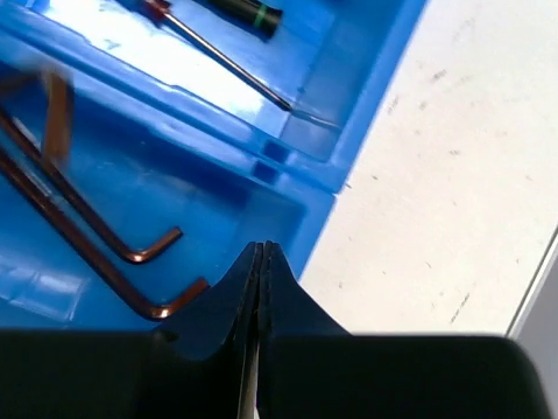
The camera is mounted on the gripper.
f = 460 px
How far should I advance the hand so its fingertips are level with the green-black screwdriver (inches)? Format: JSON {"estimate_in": 7.6}
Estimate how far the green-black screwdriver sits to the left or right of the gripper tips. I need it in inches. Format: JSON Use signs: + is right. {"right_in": -1.1}
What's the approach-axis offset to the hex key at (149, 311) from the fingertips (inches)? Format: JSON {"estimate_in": 2.0}
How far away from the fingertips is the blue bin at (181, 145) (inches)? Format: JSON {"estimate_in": 2.8}
